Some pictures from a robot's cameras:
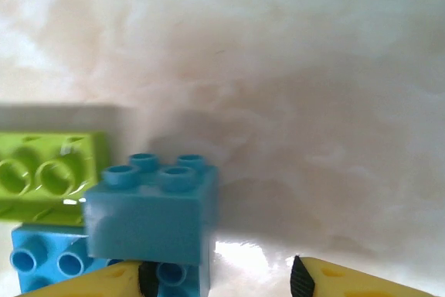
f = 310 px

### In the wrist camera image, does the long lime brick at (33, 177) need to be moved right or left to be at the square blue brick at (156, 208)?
right

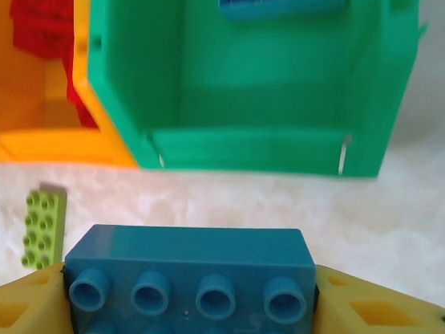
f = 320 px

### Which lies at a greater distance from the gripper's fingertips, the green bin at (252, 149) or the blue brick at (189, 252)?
the green bin

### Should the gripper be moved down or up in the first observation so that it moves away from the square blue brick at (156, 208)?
down

